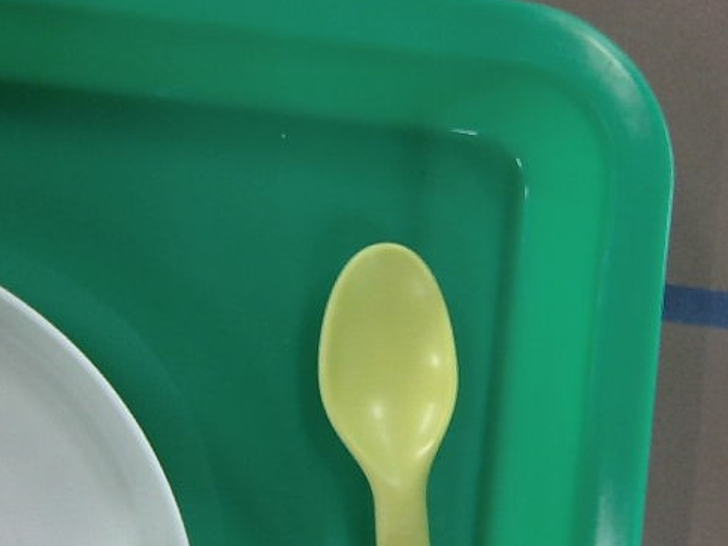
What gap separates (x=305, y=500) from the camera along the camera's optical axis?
17.6 centimetres

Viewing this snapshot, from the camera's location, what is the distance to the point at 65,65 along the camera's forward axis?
0.160 m

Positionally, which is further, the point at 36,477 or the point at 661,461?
the point at 661,461

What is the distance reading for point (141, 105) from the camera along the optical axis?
0.559 ft

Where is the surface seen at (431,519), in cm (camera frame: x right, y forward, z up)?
(1.7, 17.8, -6.2)

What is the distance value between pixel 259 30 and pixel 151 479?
10.2 cm

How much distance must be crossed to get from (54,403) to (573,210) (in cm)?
12.9

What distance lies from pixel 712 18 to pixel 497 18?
7.8 cm

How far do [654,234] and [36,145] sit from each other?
14.6cm

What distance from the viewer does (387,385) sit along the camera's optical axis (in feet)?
0.523

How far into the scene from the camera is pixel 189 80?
163 millimetres

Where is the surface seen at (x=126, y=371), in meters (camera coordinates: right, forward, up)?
(-0.059, 0.172, -0.024)

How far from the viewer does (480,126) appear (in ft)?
0.566

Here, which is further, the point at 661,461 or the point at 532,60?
the point at 661,461

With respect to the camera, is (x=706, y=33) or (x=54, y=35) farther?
(x=706, y=33)

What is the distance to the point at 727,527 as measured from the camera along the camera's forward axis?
0.188 meters

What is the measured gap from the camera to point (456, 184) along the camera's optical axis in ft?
0.582

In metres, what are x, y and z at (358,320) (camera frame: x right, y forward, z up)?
(-0.001, 0.162, -0.011)

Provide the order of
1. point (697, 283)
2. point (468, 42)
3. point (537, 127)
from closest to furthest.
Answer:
1. point (468, 42)
2. point (537, 127)
3. point (697, 283)

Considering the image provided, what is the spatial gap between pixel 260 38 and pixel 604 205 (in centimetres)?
8.3

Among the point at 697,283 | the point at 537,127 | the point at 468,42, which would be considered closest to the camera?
the point at 468,42

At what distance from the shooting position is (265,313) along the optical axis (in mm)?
174

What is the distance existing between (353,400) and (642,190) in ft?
0.258
